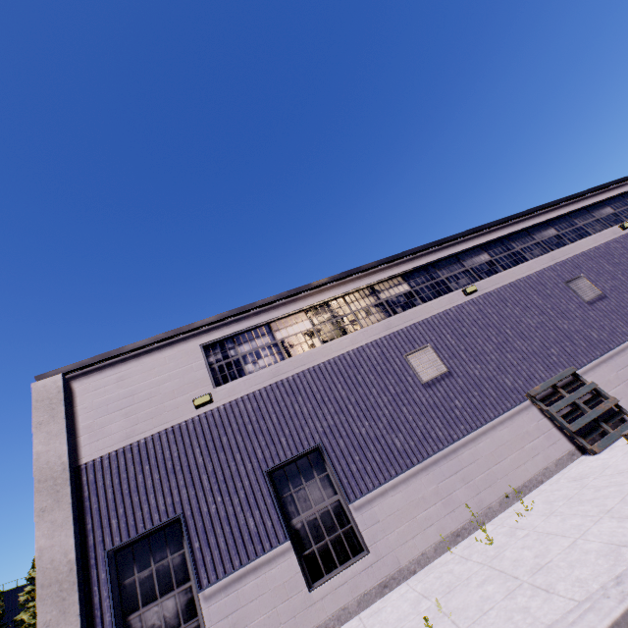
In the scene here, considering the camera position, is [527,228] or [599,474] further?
[527,228]

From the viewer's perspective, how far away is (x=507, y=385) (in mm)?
9281

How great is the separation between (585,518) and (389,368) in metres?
5.04

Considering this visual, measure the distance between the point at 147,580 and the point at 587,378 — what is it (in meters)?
12.7

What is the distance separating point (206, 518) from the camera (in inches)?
277

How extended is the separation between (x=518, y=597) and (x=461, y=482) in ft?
12.5

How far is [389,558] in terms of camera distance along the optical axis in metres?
6.86

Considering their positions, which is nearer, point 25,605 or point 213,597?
point 213,597

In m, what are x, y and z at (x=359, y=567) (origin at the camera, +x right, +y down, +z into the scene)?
(0.98, 5.44, 6.74)

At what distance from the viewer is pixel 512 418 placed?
28.7 feet

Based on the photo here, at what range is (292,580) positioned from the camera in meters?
6.55

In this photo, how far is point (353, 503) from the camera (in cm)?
737

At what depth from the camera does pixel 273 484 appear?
761 cm

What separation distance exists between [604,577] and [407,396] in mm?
5349

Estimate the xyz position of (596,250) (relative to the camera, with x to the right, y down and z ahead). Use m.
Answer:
(11.49, -2.58, 12.79)

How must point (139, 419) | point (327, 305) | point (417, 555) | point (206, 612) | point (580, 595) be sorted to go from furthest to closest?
point (327, 305)
point (139, 419)
point (417, 555)
point (206, 612)
point (580, 595)

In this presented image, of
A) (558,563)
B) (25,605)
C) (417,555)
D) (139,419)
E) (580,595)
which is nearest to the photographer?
(580,595)

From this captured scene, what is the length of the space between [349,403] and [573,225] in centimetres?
1328

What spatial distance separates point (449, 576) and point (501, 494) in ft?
9.48

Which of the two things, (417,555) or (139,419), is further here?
(139,419)

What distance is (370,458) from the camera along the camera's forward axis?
7.93 metres

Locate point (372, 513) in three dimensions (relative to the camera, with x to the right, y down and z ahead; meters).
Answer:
(1.36, 4.64, 7.29)

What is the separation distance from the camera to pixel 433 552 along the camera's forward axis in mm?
6965
